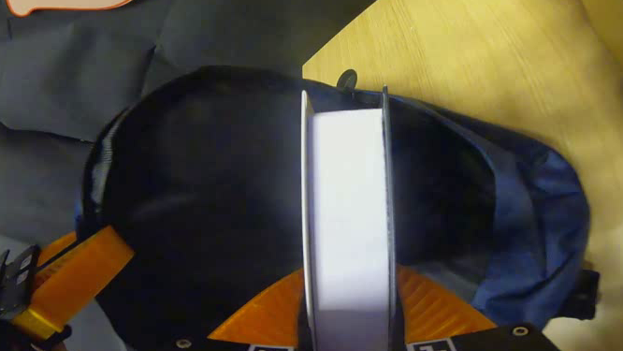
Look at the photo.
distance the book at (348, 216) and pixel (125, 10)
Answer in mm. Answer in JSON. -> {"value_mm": 501}
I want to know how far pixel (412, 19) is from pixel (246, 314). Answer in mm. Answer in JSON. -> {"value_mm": 491}
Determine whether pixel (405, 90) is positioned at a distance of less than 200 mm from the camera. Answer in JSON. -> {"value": false}
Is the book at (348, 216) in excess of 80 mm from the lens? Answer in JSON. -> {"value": true}
